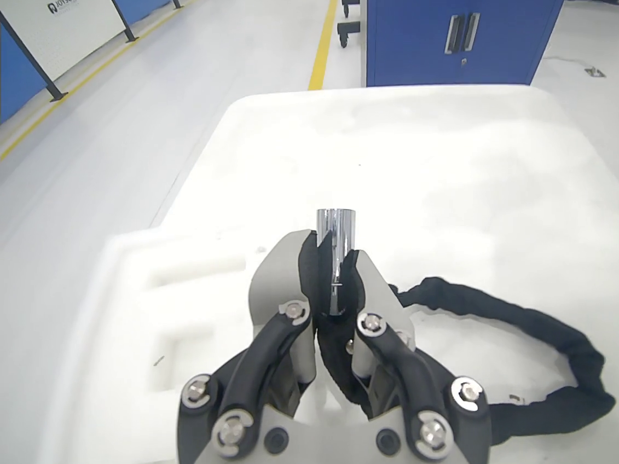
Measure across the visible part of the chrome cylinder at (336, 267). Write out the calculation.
Actual span ≈ 5.0 cm
Opposite edges: (336, 208), (336, 314)
Span in the image = 314 − 208 = 106 px
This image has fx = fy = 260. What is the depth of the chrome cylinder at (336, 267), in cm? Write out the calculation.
Depth = focal length × actual span ÷ span in the image = 260 × 5.0 ÷ 106 = 12.3 cm
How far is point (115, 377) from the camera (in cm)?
20.5
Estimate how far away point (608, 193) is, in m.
0.30
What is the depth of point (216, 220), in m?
0.34
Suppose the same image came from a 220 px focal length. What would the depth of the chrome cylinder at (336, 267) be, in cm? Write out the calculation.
Depth = focal length × actual span ÷ span in the image = 220 × 5.0 ÷ 106 = 10.4 cm
